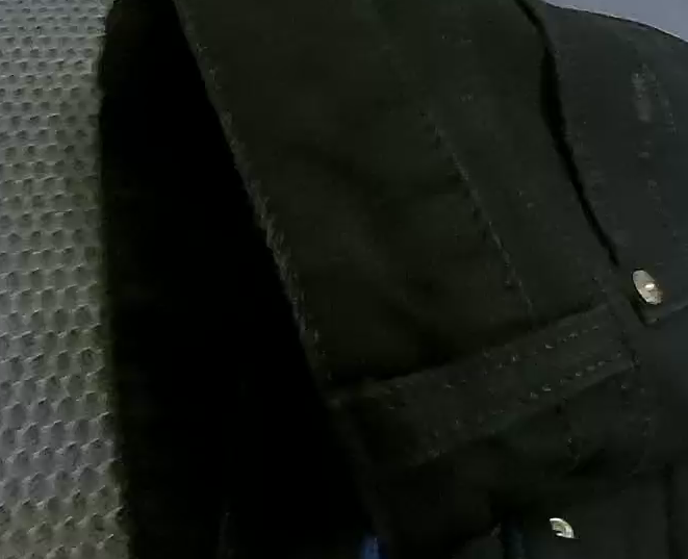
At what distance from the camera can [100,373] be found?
13.6 centimetres

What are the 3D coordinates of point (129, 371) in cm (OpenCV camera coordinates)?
(-4.8, 1.9, 13.6)

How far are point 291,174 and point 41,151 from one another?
8.4 centimetres

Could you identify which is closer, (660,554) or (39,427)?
(39,427)

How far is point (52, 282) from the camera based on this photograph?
5.59 inches

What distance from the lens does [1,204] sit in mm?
145

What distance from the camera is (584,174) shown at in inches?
6.62

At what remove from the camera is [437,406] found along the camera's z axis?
107 millimetres

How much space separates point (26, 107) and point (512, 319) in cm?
14.1

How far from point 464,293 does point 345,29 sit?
64 millimetres

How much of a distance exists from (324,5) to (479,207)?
0.057 m

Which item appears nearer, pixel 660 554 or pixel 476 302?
pixel 476 302

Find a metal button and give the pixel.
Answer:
[559, 528]

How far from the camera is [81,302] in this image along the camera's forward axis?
142 mm

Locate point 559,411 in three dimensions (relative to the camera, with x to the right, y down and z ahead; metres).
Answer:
(0.042, 0.026, 0.120)

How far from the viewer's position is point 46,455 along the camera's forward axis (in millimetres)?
124

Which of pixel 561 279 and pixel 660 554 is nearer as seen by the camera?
pixel 561 279

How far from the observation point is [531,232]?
13.6 cm
